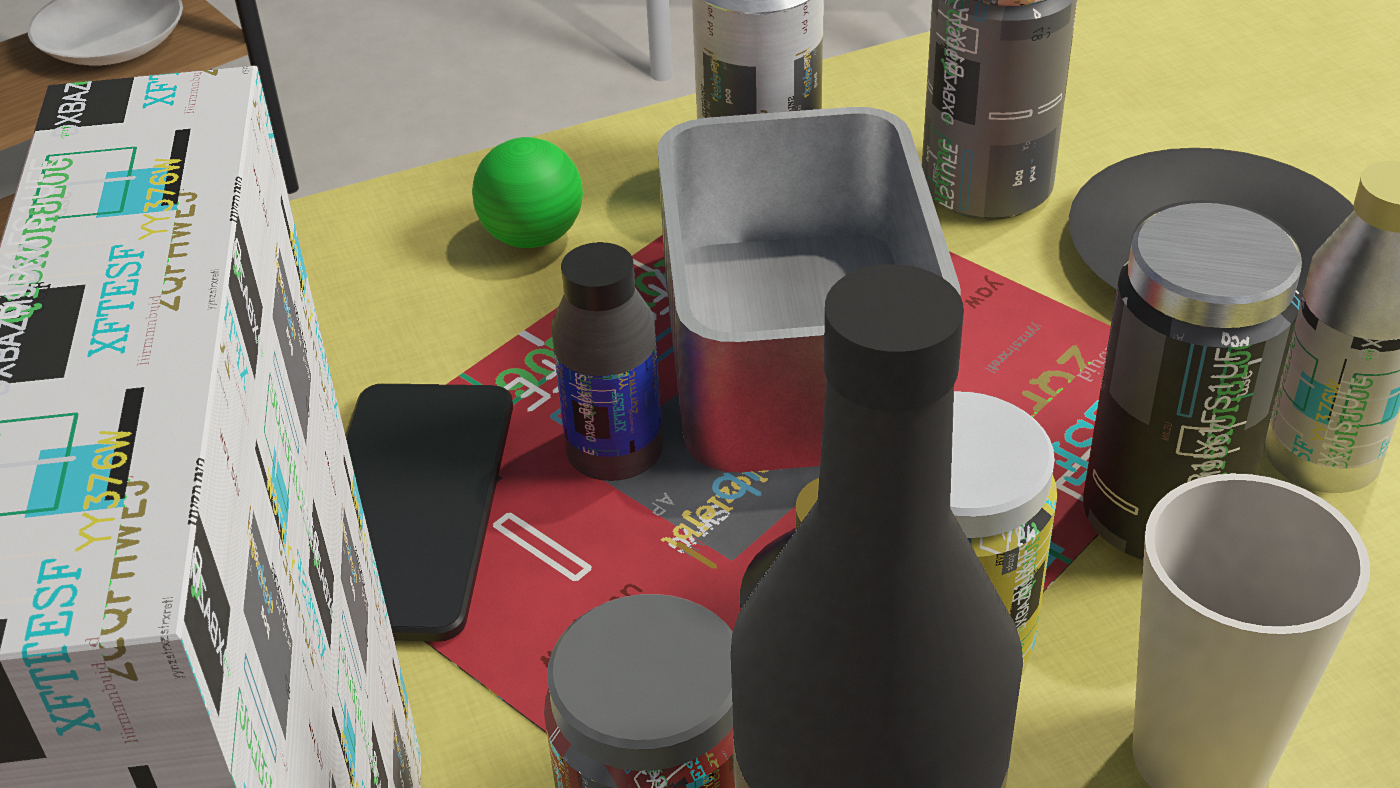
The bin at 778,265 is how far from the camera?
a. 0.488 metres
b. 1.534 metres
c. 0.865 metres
c. 0.865 metres

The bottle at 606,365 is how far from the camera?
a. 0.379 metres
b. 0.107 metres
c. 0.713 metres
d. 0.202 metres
c. 0.713 metres

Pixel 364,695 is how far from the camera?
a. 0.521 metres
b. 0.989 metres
a. 0.521 metres

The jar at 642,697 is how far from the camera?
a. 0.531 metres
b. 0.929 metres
a. 0.531 metres

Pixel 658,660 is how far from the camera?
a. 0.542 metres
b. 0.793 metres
a. 0.542 metres

